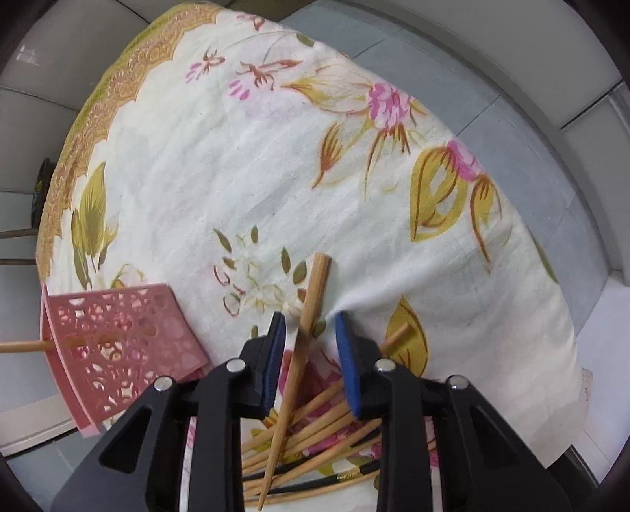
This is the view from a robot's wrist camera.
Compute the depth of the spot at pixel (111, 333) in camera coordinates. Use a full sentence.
The depth at the spot at pixel (111, 333) is 92 millimeters.

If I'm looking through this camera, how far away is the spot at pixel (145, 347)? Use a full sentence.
From where the picture was taken, the spot at pixel (145, 347) is about 109 millimeters away.

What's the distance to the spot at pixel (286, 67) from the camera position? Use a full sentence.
From the viewpoint of this photo, the spot at pixel (286, 67) is 128 millimeters away.

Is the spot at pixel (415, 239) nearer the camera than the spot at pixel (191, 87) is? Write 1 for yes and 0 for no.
1

